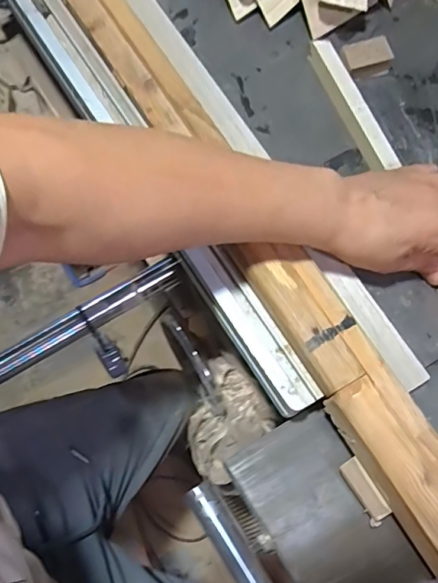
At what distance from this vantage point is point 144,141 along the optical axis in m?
0.316

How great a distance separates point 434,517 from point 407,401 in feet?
0.316

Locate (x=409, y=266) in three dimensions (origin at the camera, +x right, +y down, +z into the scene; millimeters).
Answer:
(173, -14, 441)

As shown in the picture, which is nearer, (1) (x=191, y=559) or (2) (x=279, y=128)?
(2) (x=279, y=128)

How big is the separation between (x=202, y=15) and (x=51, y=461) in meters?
0.520

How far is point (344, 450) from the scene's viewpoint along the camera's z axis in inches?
16.33

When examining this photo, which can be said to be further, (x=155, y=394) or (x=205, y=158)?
(x=155, y=394)

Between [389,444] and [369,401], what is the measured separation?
3.9 centimetres

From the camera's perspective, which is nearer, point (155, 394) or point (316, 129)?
point (316, 129)

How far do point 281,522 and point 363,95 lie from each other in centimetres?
43.6

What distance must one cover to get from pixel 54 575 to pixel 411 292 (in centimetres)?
46.8

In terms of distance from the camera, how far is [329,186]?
1.300ft

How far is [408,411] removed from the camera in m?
0.371

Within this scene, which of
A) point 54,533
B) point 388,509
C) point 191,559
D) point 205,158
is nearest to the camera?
point 205,158

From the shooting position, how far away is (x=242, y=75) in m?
0.556

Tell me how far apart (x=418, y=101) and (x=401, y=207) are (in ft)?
0.646

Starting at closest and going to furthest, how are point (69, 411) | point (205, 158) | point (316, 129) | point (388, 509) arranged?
point (205, 158), point (388, 509), point (316, 129), point (69, 411)

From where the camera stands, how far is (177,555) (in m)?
1.041

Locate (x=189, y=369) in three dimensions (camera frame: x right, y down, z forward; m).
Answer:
(-0.044, 0.124, 0.661)

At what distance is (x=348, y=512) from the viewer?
15.43 inches

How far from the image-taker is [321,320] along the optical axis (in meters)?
0.400

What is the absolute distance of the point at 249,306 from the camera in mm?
437

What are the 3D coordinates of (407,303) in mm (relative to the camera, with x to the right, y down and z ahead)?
(180, 20, 454)
